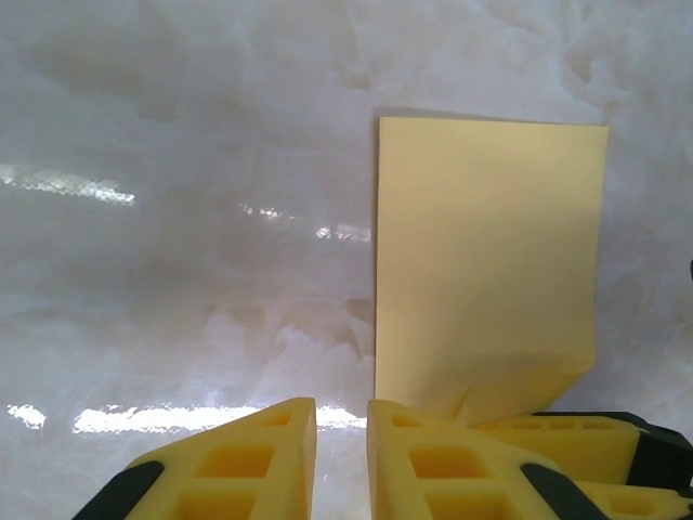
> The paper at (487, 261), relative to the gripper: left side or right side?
Right.
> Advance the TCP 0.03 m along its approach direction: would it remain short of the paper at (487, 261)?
Yes.
